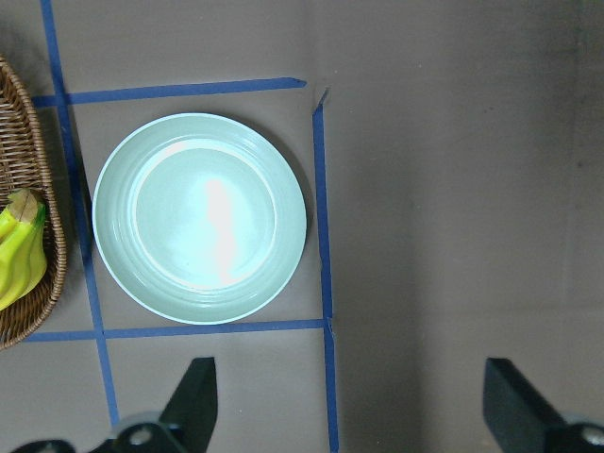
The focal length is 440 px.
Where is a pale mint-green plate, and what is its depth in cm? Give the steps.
Location: (200, 214)
Opposite edges: (92, 218), (305, 218)
Apparent size = 305 − 92 = 213 px
Physical size ≈ 19.4 cm
Depth = focal length × physical size / apparent size = 440 × 19.4 / 213 = 40.1 cm
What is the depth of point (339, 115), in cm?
40.6
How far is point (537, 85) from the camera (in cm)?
40.0
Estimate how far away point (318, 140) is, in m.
0.412
